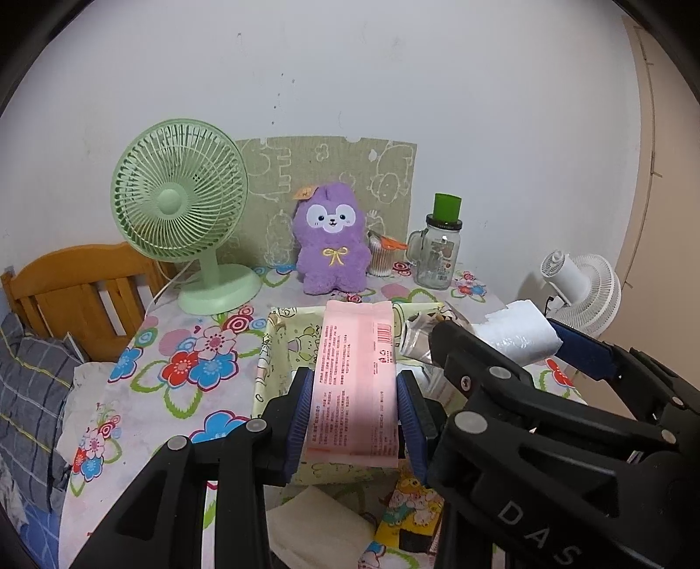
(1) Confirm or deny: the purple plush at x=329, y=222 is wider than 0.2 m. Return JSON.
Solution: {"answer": false}
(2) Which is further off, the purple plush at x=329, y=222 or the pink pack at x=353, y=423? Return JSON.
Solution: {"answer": "purple plush"}
